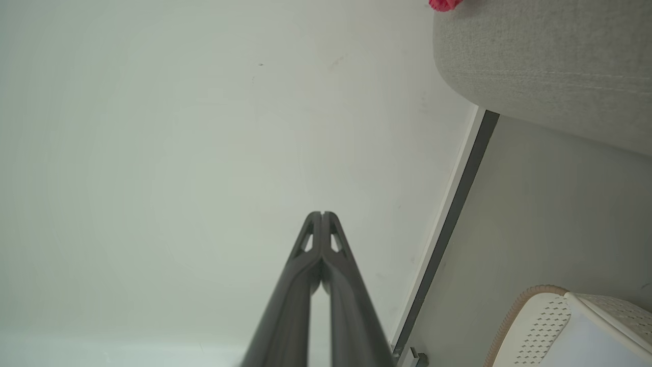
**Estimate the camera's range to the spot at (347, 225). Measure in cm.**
76.1 centimeters

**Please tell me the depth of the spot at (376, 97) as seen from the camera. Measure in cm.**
59.3 centimeters

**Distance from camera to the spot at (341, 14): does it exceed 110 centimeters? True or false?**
false

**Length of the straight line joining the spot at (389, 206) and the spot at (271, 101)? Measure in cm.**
43.3 centimeters

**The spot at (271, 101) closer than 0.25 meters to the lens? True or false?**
false

